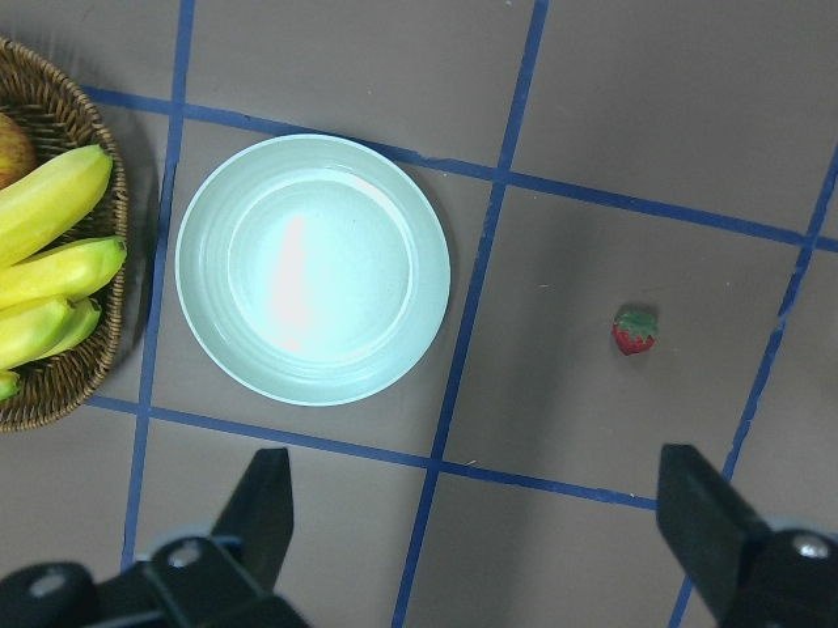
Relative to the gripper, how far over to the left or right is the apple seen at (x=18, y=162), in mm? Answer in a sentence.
The lateral offset of the apple seen at (x=18, y=162) from the gripper fingertips is 284 millimetres to the left.

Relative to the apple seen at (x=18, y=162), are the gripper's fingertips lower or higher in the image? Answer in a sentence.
In the image, the gripper's fingertips appear lower than the apple seen at (x=18, y=162).

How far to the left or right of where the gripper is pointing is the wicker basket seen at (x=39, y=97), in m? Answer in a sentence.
Compared with the fingertips, the wicker basket seen at (x=39, y=97) sits off to the side by 0.288 metres to the left.

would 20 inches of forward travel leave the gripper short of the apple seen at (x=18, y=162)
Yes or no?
no

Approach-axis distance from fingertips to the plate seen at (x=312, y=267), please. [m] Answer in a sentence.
The plate seen at (x=312, y=267) lies ahead of the gripper tips, along the gripper axis, by 0.302 metres.

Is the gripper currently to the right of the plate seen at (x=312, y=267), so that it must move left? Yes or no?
yes

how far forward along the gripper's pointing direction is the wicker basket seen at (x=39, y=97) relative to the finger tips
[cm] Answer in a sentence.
The approach depth from the fingertips to the wicker basket seen at (x=39, y=97) is about 28.9 centimetres.

